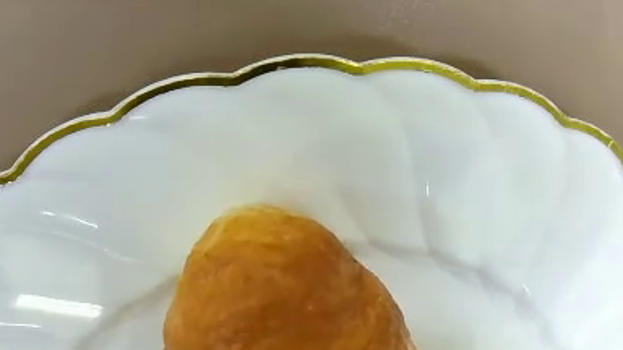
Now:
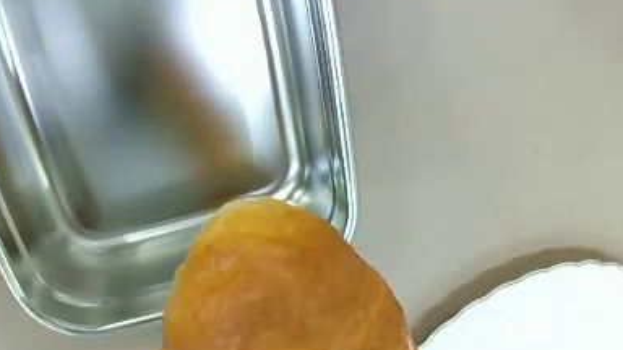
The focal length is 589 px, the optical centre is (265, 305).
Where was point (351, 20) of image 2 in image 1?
out of view
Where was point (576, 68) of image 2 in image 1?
out of view
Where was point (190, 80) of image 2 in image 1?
out of view
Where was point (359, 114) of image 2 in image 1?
out of view
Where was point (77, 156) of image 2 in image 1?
out of view
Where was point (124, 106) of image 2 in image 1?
out of view
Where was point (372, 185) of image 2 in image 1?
out of view
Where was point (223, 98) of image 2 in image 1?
out of view
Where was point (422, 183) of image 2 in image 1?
out of view
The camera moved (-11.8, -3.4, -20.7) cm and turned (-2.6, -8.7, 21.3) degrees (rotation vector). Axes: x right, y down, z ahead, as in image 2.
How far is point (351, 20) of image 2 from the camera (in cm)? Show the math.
Match in image 1: out of view, so can't triangulate
Depth ≈ 21.6 cm
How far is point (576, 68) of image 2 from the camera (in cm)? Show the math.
Match in image 1: out of view, so can't triangulate
Depth ≈ 24.0 cm
